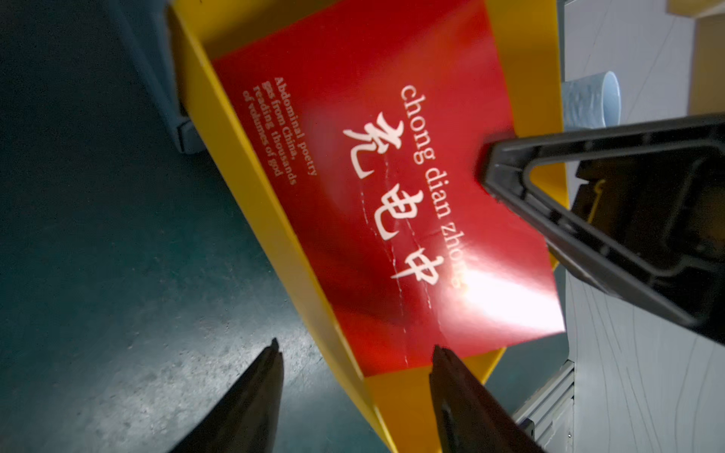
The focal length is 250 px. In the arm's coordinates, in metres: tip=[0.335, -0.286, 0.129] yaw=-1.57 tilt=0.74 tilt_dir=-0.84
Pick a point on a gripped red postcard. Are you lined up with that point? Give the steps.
Gripped red postcard: pixel (368, 96)
Going straight down, the gripper lands at: (273, 292)
Error right in the image ≈ 0.001 m
Error up in the image ≈ 0.092 m
Image right, in the arm's axes = (cos(yaw), sin(yaw)) = (cos(-1.57), sin(-1.57)) = (0.001, -1.000)
Image up, in the arm's axes = (-sin(yaw), cos(yaw)) = (1.000, 0.001)
Move = error right · image right + error up · image up = 0.001 · (0.001, -1.000) + 0.092 · (1.000, 0.001) = (0.092, -0.001) m
New position = tip + move = (0.335, -0.286) + (0.092, -0.001) = (0.427, -0.287) m
Distance to move = √(0.092² + (-0.001)²) = 0.092 m
Lined up (within 0.02 m)? 0.092 ≥ 0.02, so no
